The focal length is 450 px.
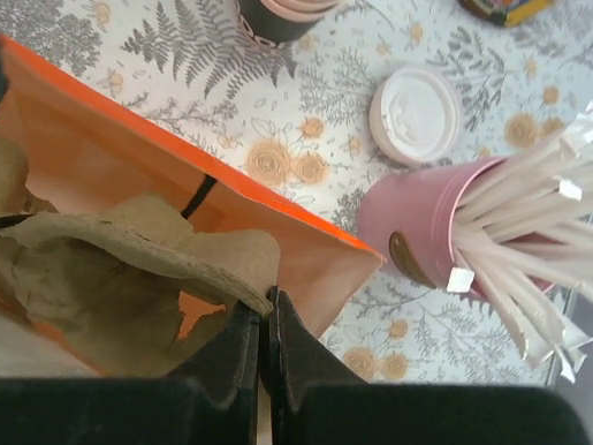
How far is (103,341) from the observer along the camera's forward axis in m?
0.179

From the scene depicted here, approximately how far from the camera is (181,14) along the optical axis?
15.94 inches

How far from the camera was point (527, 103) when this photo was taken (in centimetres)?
50.2

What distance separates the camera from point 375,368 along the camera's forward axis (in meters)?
0.461

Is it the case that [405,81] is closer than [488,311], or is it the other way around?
[405,81]

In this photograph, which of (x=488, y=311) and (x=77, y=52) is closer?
(x=77, y=52)

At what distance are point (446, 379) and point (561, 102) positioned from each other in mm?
327

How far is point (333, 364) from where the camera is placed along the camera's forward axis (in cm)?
8.6

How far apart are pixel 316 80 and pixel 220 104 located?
0.095 metres

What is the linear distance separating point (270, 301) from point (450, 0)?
45.6cm

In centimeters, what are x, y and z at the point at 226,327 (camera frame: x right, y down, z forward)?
(-1.7, 2.5, 10.7)

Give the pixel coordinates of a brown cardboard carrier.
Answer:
[132, 246]

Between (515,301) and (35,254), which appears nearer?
(35,254)

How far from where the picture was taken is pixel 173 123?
0.404 metres

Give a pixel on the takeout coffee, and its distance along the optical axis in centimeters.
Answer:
(273, 12), 33.3 centimeters

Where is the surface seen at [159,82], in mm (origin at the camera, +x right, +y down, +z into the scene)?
(-122, -124, 401)

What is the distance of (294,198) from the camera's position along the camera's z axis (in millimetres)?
434

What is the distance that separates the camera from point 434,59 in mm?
472

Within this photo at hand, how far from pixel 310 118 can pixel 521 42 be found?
25.0 cm
